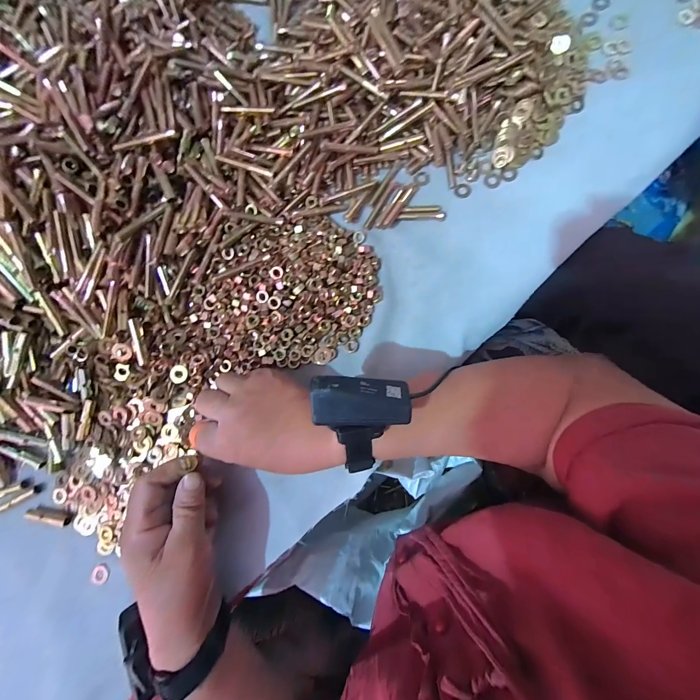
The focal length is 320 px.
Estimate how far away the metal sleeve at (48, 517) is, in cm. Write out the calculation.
Endpoints: (26, 511), (71, 520)
Physical span ≈ 4.6 cm
Span in the image = sqrt((71 - 26)^2 + (520 - 511)^2) = 46 px
Depth = focal length * physical span / span in the image = 320 * 4.6 / 46 = 32.0 cm
